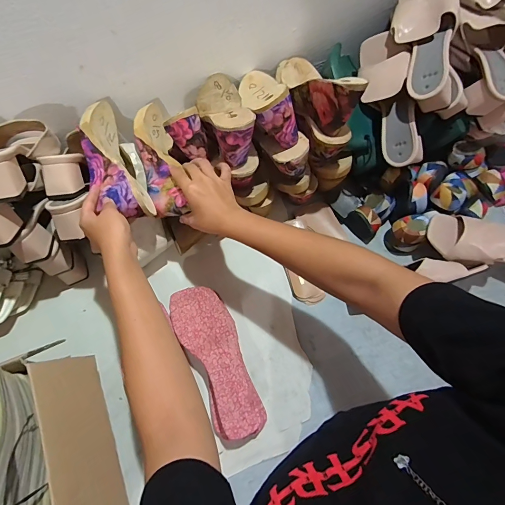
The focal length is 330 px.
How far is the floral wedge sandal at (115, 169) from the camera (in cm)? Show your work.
Opposite edges: (86, 109), (132, 218)
Actual size ~ 19.0 cm
Size in the image = sqrt((132 - 86)**2 + (218 - 109)**2) = 118 px
Depth = focal length * actual size / size in the image = 330 * 19.0 / 118 = 53.1 cm
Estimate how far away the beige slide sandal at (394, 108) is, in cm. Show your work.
Opposite edges: (380, 33), (398, 167)
Actual size ~ 23.8 cm
Size in the image = sqrt((398 - 380)**2 + (167 - 33)**2) = 135 px
Depth = focal length * actual size / size in the image = 330 * 23.8 / 135 = 58.2 cm
